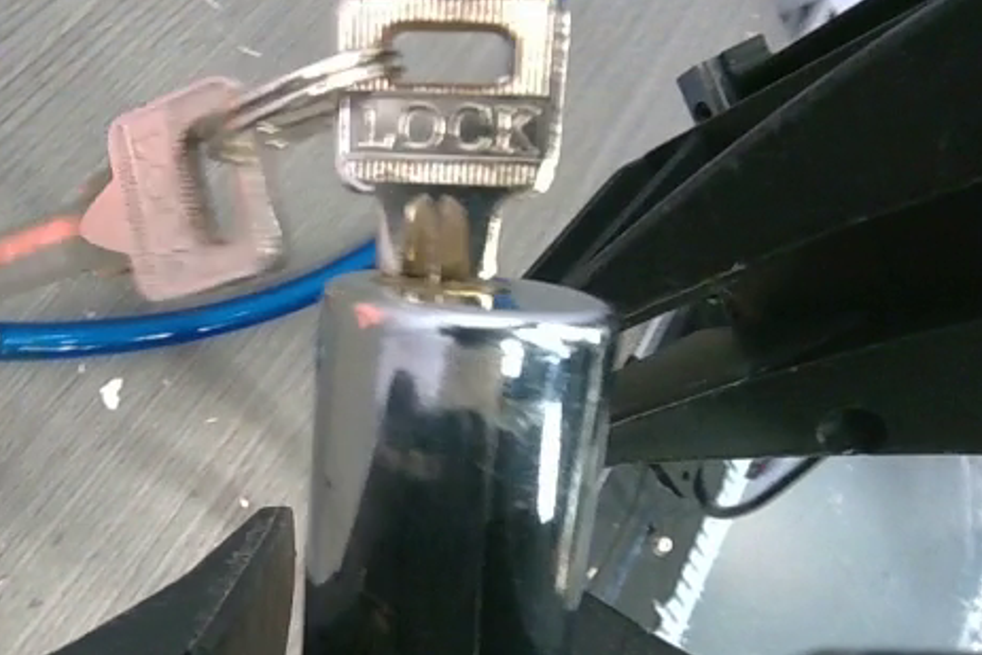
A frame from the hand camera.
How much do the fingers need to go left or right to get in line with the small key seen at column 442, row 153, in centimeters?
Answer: right by 0.7 centimeters
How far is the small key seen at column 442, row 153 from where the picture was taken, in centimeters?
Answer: 8.5 centimeters
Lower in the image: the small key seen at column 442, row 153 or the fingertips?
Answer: the fingertips
